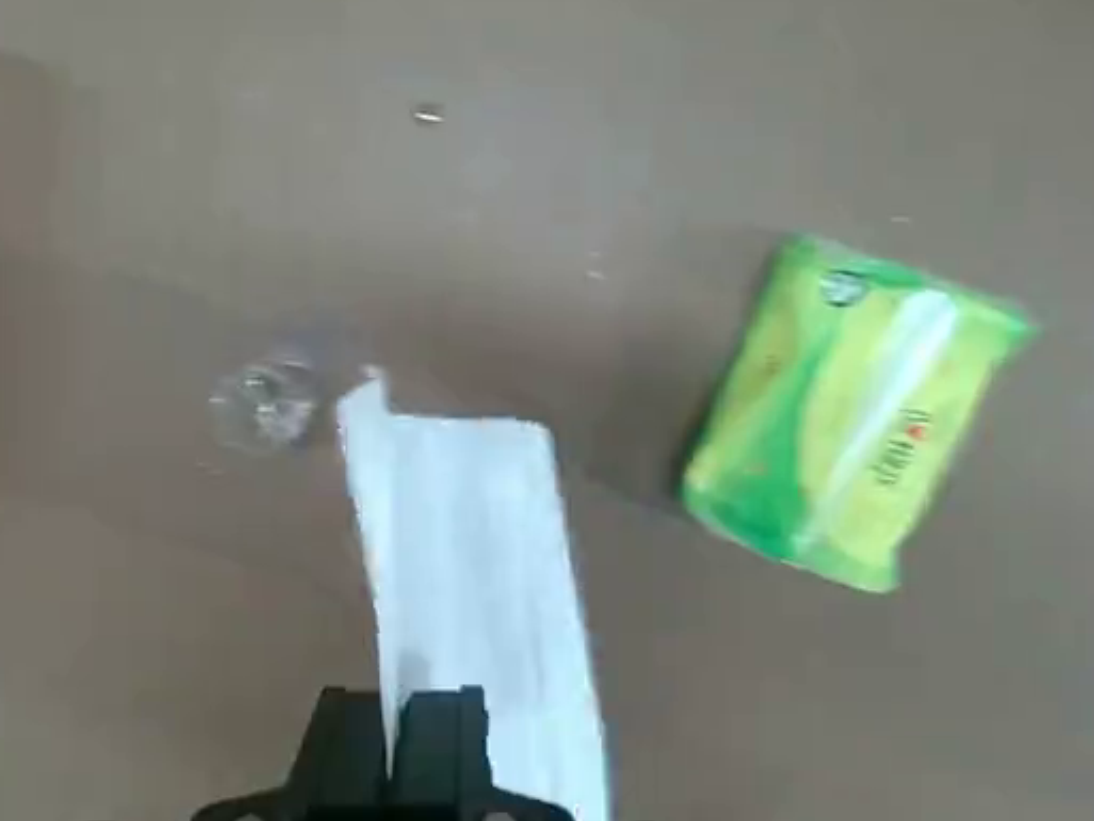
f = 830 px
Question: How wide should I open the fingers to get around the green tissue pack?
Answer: 3.8 inches

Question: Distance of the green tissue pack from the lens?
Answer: 12.7 inches

